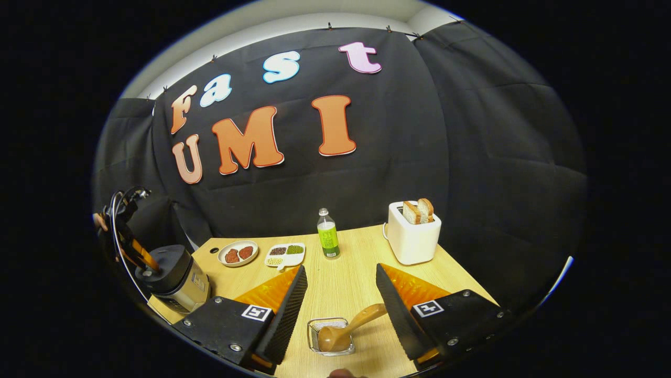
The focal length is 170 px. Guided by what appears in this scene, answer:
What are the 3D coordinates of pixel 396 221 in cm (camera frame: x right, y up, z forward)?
(18.4, -10.2, 49.3)

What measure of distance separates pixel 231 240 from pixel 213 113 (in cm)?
78.7

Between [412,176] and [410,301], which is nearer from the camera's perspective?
[410,301]

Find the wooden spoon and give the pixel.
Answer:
(345, 333)

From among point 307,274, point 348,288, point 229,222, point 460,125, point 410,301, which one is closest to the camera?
point 410,301

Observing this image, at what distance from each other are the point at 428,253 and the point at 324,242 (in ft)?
1.11

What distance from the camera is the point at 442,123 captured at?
65.9 centimetres

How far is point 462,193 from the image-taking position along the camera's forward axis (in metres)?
0.64

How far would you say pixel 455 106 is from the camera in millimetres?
539

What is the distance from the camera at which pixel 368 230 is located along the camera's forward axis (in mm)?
728

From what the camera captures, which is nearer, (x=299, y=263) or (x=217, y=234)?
(x=299, y=263)

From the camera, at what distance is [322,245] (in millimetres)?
550

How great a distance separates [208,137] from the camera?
62.4 cm

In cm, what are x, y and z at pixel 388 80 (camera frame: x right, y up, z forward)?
(24.3, 60.5, 59.8)

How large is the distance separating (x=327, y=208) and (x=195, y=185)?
0.79 meters

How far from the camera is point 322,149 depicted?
0.70 meters

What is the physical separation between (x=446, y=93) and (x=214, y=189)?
1327mm

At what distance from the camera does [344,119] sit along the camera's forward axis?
0.66 meters
